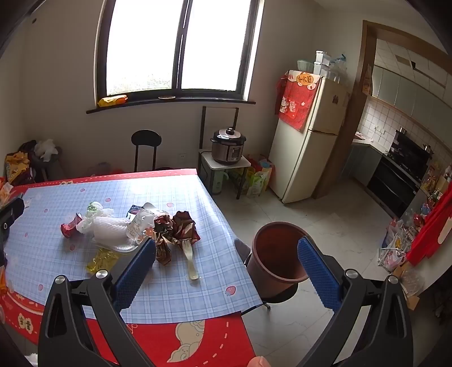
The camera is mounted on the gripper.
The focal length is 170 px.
How wide should I open the fingers to get around the pressure cooker? Give it in meters. Just the number.
0.27
Distance, the fridge @ (x=299, y=155) to the pressure cooker @ (x=228, y=142)? Give it in meters. Just the number.
0.69
Checking: how far is the pressure cooker from my camera right now? Give it in meters. Just the number.
1.36
